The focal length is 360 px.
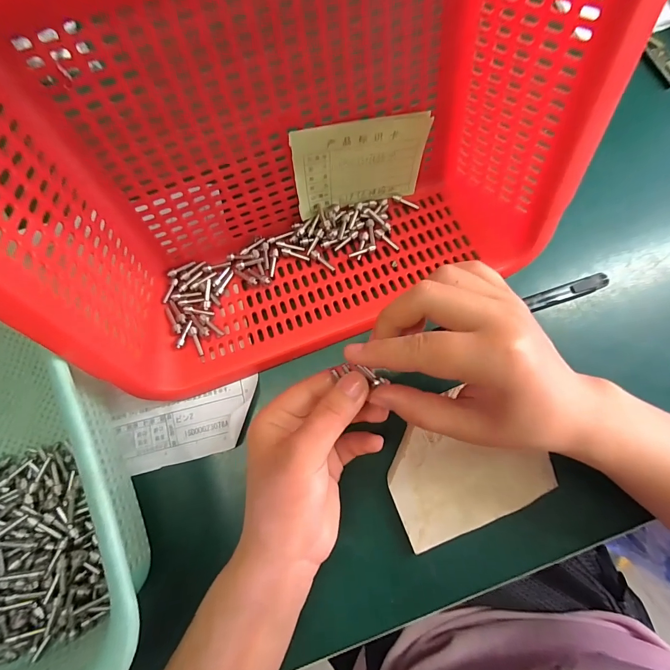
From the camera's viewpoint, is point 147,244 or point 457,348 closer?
point 457,348

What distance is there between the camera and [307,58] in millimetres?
203

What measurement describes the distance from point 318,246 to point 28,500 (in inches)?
10.23

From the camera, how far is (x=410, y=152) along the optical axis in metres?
0.26

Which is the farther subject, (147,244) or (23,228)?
(147,244)

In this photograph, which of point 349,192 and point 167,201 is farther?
point 349,192

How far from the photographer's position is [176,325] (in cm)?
26.5

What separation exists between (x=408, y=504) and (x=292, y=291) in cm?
17.2

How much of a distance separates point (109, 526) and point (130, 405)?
4.03 inches

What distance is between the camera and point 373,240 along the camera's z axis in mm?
279

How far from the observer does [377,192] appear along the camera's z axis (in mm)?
284

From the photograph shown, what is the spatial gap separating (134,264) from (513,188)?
0.26 meters

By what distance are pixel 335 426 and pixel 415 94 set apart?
219 millimetres

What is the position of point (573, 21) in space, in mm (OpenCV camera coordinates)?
(109, -144, 165)

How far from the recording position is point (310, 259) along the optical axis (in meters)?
0.28

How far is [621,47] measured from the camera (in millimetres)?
155

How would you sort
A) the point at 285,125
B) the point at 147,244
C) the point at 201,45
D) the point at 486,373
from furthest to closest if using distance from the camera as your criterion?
the point at 147,244 > the point at 285,125 > the point at 201,45 > the point at 486,373

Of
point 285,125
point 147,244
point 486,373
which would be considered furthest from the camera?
point 147,244

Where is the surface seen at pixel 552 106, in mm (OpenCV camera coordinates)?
(117, -122, 193)

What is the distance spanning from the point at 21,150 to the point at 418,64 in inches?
8.77

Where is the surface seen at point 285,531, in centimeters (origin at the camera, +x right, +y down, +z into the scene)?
(-2.4, 9.7, 17.8)

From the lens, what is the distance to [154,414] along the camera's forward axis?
0.26 metres

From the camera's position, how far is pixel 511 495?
0.799 ft
